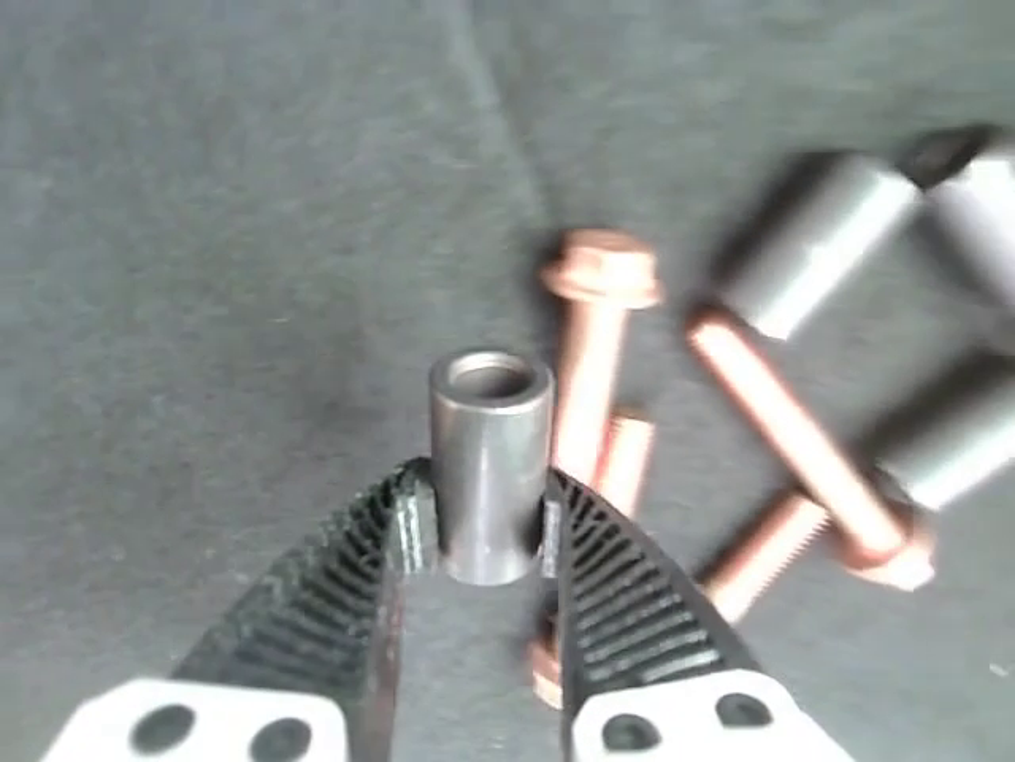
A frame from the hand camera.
How far off is the grey sleeve at (489, 426) from whoever took this picture? Report lengths in centimetres.
10.9 centimeters
longest dimension the grey sleeve at (489, 426)
Report lengths in centimetres.
4.1 centimeters
How wide does the hand have to open to take the grey sleeve at (489, 426)? Report lengths in centimetres.
1.9 centimeters
So how far away from us is the black table at (240, 208) in this picture? Report lengths in centimetres.
14.9 centimeters
